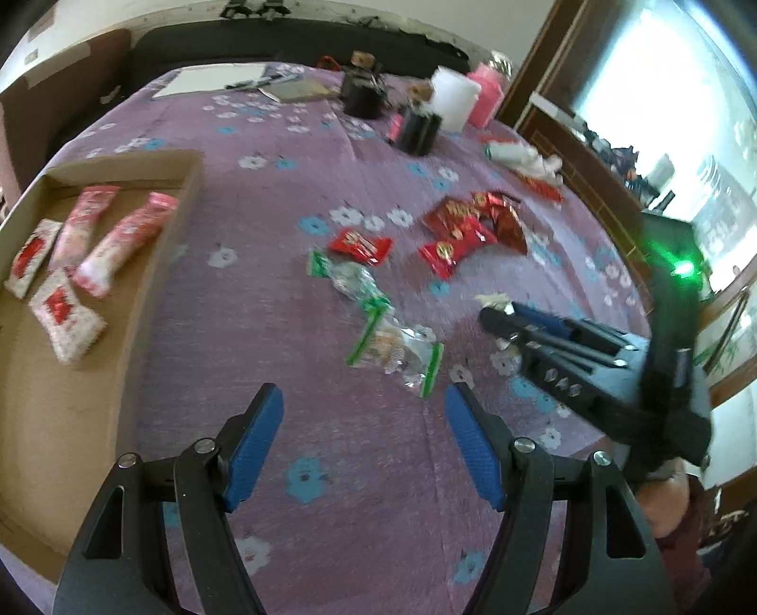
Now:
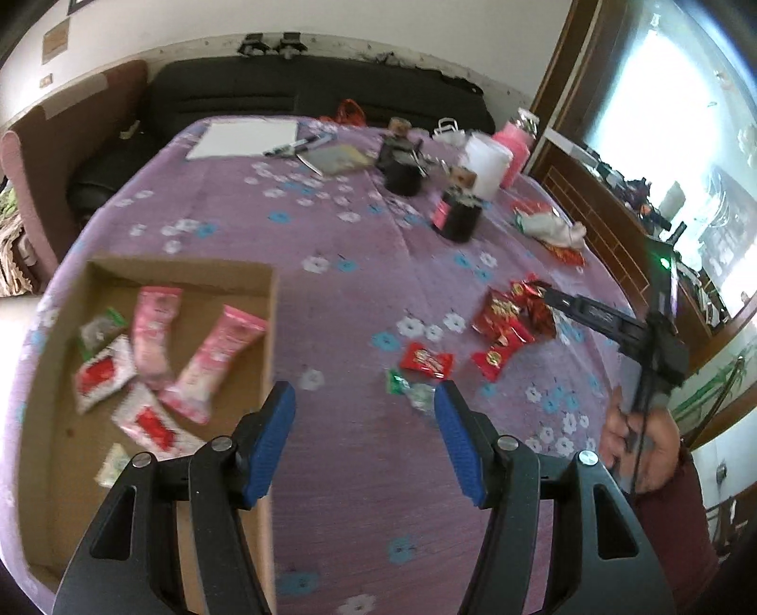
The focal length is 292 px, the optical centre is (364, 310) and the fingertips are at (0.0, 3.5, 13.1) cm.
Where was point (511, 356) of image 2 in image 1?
[469, 256]
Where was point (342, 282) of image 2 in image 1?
[277, 176]
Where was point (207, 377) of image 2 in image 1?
[114, 249]
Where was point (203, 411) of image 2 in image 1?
[103, 285]
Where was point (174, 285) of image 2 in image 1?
[113, 184]
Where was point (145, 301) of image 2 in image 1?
[83, 198]
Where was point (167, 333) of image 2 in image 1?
[93, 220]
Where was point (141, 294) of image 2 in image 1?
[82, 194]
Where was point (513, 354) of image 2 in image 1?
[471, 253]
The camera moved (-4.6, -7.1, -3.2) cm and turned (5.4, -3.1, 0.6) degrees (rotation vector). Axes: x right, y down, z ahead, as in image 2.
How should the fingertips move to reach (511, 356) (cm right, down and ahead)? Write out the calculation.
Same point in image 1: (469, 256)
Lens distortion: too large to triangulate
Depth by eye ≈ 27.7 cm
Right of the camera ≈ 15.5 cm
Down from the camera ≈ 4.8 cm
Offset = (right, down, depth) − fingertips = (15.5, 4.8, 27.7) − (0.0, 3.5, 13.1) = (15.5, 1.3, 14.6) cm
If I closed now, would that point be between the fingertips? no
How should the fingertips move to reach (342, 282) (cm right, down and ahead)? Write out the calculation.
Same point in image 1: (277, 176)
Lens distortion: too large to triangulate
Depth by eye ≈ 28.4 cm
Right of the camera = (x − centre x) × depth ÷ focal length = (342 − 364) × 28.4 ÷ 292 = -2.1 cm
Down from the camera = (y − centre y) × depth ÷ focal length = (282 − 310) × 28.4 ÷ 292 = -2.7 cm
Offset = (right, down, depth) − fingertips = (-2.1, -2.7, 28.4) − (0.0, 3.5, 13.1) = (-2.1, -6.2, 15.3) cm
If I closed now, would that point be between the fingertips? no
